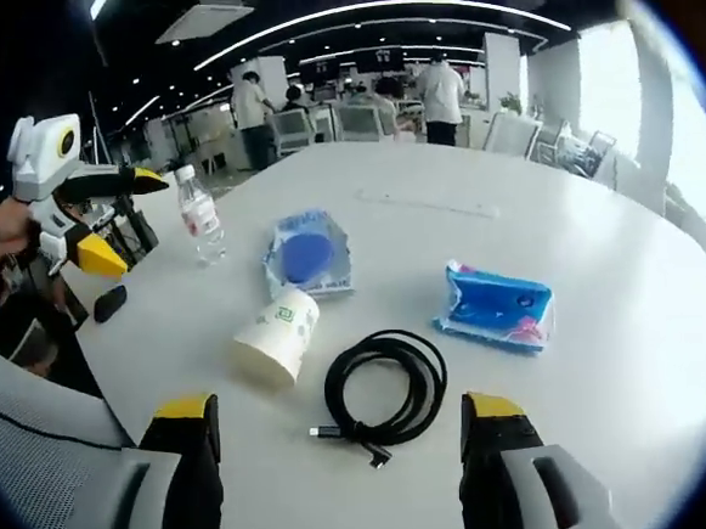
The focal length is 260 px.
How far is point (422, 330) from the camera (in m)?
0.263
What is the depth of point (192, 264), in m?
0.432
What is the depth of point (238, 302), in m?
0.336
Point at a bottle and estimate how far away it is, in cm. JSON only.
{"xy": [196, 201], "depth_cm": 34.3}
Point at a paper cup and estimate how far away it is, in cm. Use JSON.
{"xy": [269, 349], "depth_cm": 20.3}
